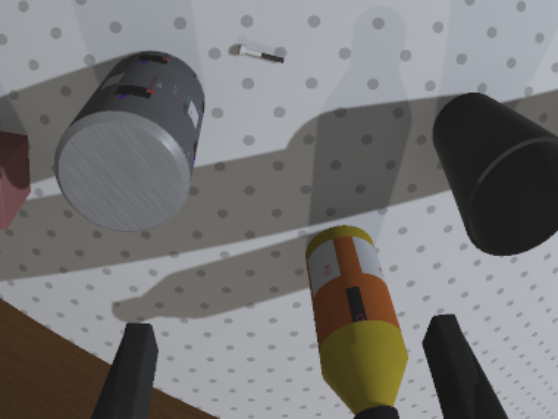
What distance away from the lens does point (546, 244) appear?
0.429 meters

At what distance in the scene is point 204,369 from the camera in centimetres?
50.6

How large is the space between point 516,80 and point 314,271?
221 mm

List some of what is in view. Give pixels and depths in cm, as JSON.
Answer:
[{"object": "bolt", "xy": [259, 53], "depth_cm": 29.7}, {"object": "can", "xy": [134, 144], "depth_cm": 21.6}, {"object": "cup", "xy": [514, 184], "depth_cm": 32.3}, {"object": "bottle", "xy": [357, 330], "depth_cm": 30.2}]

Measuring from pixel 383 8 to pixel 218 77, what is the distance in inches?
4.88

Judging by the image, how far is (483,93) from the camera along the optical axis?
0.329m

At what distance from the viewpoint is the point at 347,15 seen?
29.0cm

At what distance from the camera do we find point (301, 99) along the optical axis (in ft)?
1.064

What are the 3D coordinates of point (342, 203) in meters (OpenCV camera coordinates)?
(0.052, -0.005, 0.380)

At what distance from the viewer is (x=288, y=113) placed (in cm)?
33.0

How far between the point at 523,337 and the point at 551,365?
0.122 m

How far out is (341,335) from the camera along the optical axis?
1.000ft

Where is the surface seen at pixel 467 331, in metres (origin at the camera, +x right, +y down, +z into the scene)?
(0.219, 0.142, 0.499)

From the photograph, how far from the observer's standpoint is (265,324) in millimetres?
463
